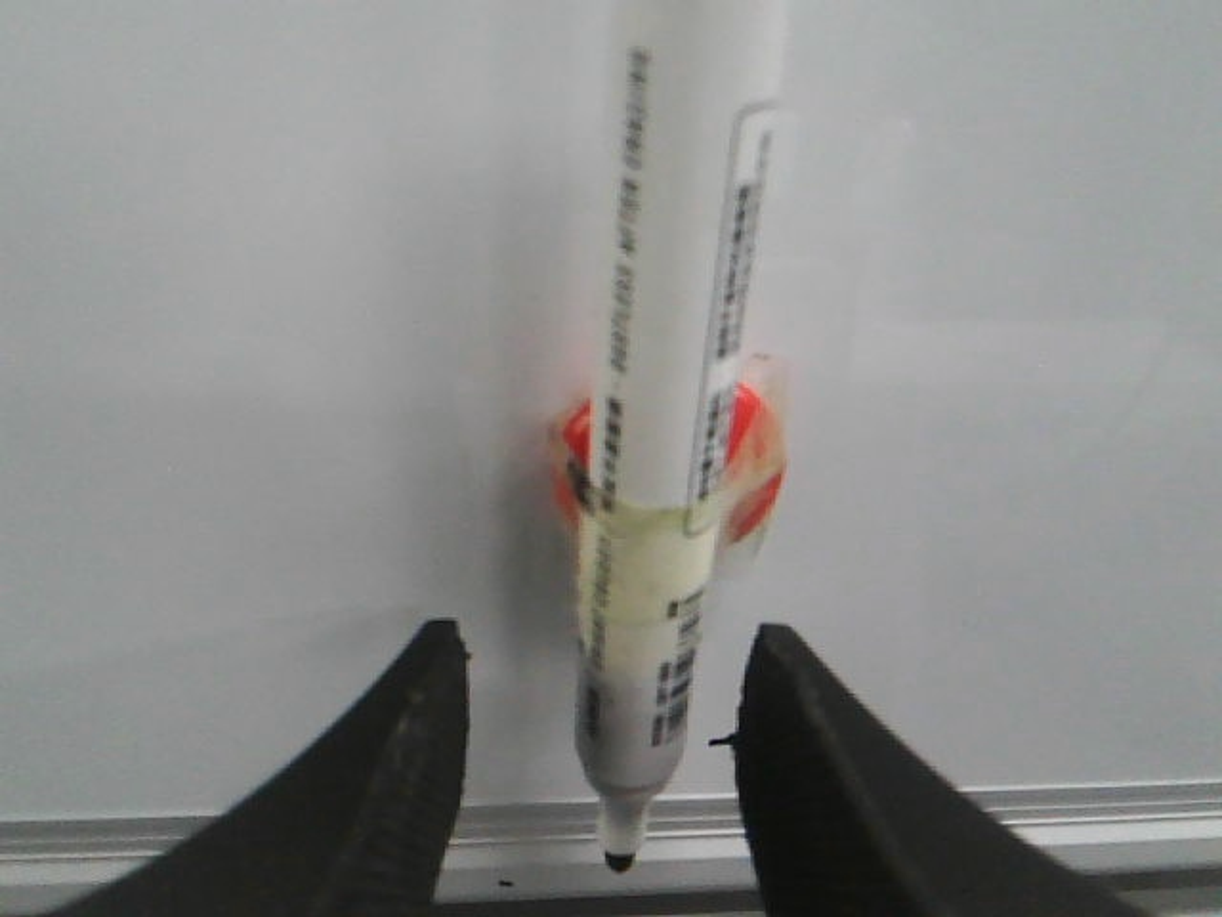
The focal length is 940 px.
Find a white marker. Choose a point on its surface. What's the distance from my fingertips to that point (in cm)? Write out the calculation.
Where the fingertips would meet: at (608, 687), depth ≈ 11.6 cm
White marker: at (697, 62), depth ≈ 8.3 cm
Ahead = object depth - fingertip depth = 8.3 - 11.6 = -3.3 cm
Right of the fingertips ≈ 0.8 cm
Down from the fingertips ≈ -6.5 cm
Distance = √(ahead² + right² + down²) = √((-3.3)² + 0.8² + (-6.5)²) = 7.3 cm
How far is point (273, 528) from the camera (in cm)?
12.2
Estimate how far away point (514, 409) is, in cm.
11.8
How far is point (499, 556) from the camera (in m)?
0.129
